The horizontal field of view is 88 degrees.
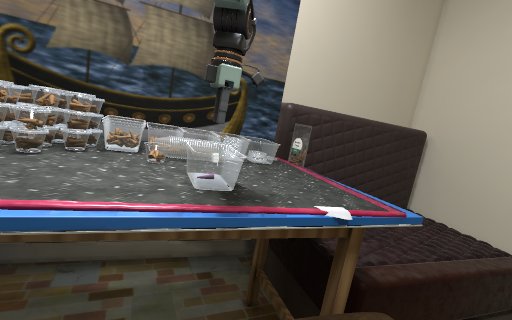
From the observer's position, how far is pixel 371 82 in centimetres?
178.8

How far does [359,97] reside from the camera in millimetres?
1780

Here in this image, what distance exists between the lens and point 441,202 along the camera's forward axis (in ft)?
5.727

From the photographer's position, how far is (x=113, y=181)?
510mm

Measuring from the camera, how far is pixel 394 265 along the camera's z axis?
3.288 feet

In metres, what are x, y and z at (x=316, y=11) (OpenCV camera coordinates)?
(0.350, -0.860, 1.542)

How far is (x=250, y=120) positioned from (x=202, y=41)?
0.357 meters

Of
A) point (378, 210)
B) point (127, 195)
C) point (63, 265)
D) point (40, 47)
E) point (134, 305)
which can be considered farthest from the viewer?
point (63, 265)

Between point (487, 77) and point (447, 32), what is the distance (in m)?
0.460

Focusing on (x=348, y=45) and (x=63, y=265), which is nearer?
(x=63, y=265)

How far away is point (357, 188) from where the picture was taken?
67.07 inches

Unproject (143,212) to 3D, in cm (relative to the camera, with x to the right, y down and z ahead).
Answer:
(-17.3, 8.1, 41.0)

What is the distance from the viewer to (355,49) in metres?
1.690

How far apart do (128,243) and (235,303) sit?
2.147ft

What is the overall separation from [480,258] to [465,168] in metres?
0.610

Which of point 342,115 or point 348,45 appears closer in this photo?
point 342,115

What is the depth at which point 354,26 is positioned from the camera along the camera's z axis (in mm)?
1652

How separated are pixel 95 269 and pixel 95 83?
931 mm

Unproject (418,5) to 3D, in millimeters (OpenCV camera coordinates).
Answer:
(1093, -1039, 1791)

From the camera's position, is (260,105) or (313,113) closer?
(260,105)

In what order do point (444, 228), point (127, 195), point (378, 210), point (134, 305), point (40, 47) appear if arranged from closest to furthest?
point (127, 195) < point (378, 210) < point (40, 47) < point (134, 305) < point (444, 228)

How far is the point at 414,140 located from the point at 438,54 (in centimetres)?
64.9

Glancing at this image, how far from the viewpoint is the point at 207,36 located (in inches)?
39.69
